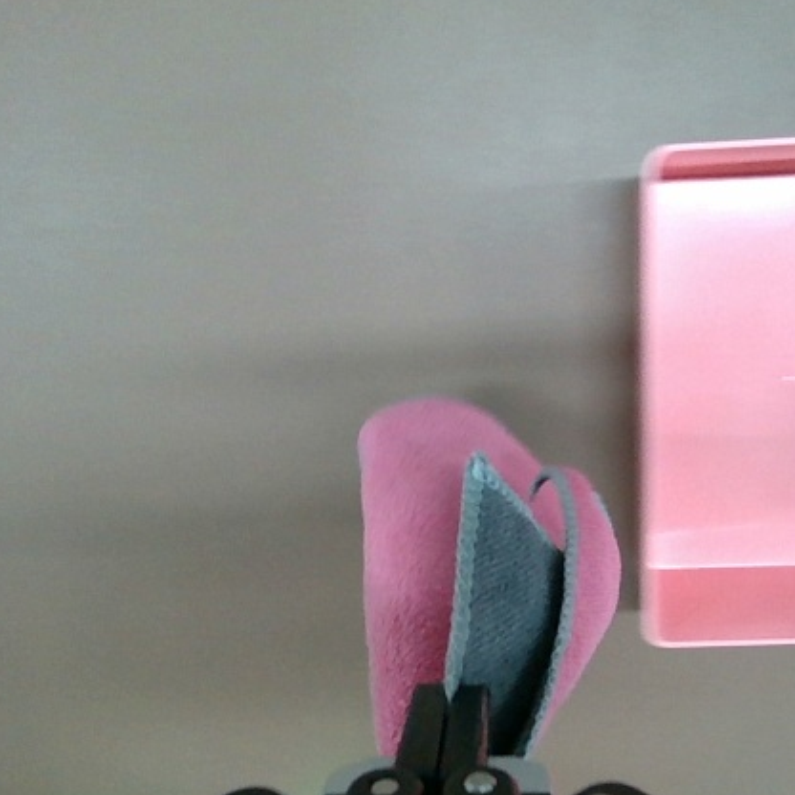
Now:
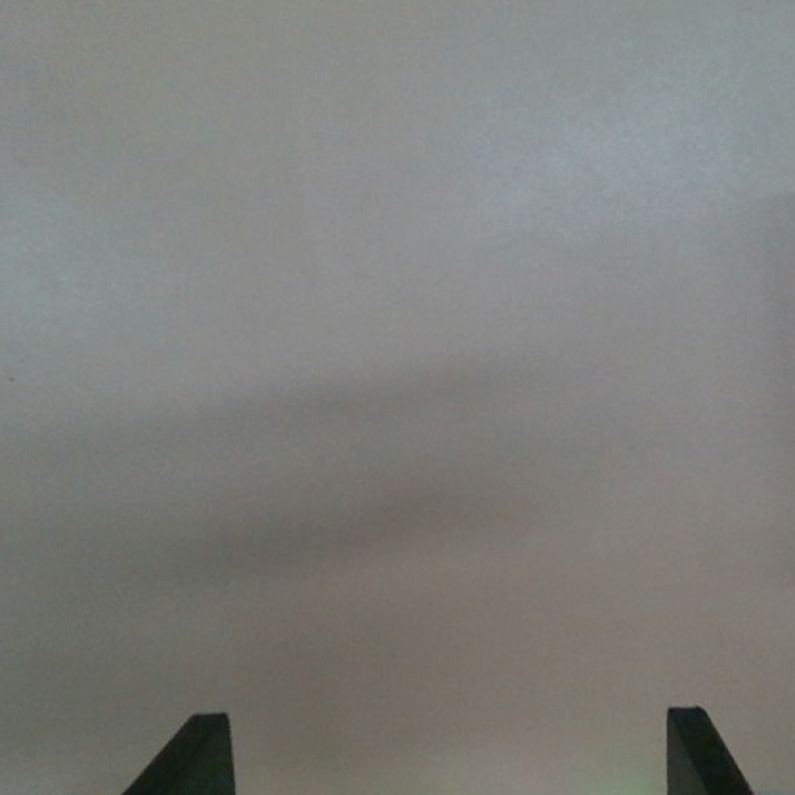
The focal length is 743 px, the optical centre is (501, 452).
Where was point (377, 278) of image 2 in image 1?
[54, 242]
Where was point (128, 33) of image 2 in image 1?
out of view
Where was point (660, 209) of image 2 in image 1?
[354, 195]
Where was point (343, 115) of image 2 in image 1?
[10, 59]
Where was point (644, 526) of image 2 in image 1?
[341, 535]
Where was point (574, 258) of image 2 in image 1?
[261, 241]
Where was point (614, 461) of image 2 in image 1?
[308, 463]
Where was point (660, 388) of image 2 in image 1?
[355, 391]
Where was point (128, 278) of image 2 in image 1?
out of view
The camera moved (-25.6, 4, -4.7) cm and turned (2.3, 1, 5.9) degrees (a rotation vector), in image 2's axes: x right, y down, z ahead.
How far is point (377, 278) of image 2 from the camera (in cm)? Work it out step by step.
Match in image 1: (54, 242)
Lens distortion: small
With the camera's turn undone = (54, 242) rotated by (-2.3, -1, -5.9) degrees = (23, 319)
Disparity in x = 23 - 377 = -354 px
Pixels from centre = 23 - 501 = -478 px
Depth = (focal length × move right - pixels from centre × move ahead) / disparity = (743 × (-25.6) - (-478) × (-4.7)) / (-354) = (-19020.8 - 2246.6) / (-354) = -21267.4 / (-354) = 60.1 cm
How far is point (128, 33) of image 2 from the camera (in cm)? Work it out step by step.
Match in image 1: out of view, so can't triangulate
Depth by eye ≈ 54.9 cm
